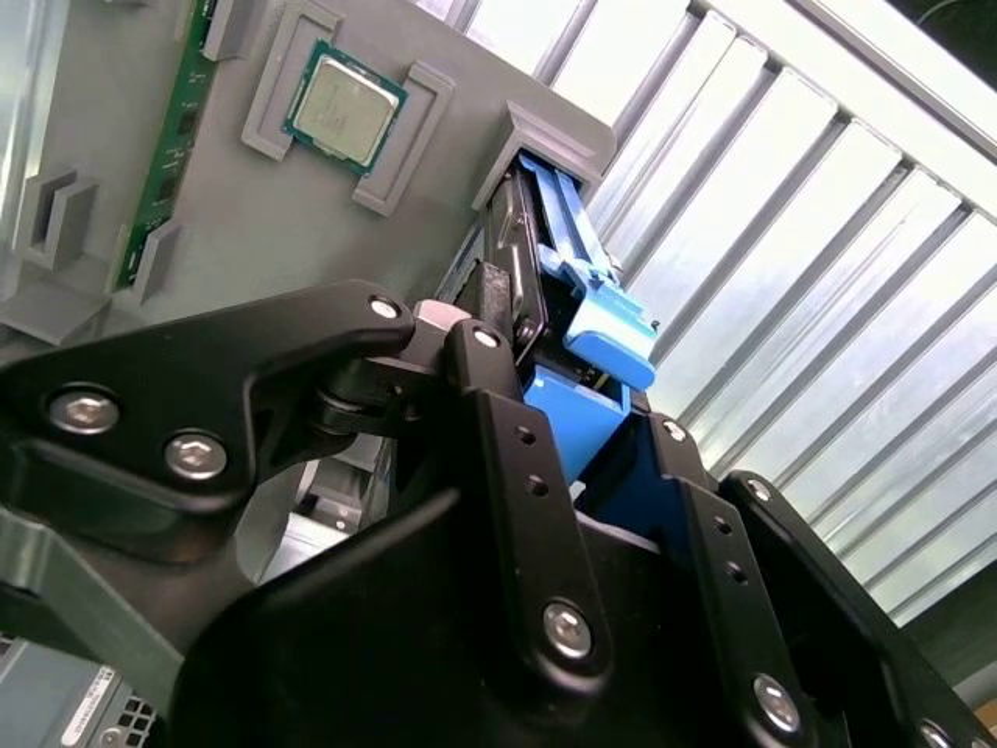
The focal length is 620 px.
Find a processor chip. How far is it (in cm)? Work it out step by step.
Location: (345, 109)
Edge pixels: (299, 86), (388, 130)
Span in pixels = √((388 − 299)² + (130 − 86)²) = 99 px
Actual span ≈ 3.6 cm
Depth = focal length × actual span / span in pixels = 620 × 3.6 / 99 = 22.5 cm
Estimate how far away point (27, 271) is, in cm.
27.3
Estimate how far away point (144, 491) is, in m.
0.061
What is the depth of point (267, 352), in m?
0.086
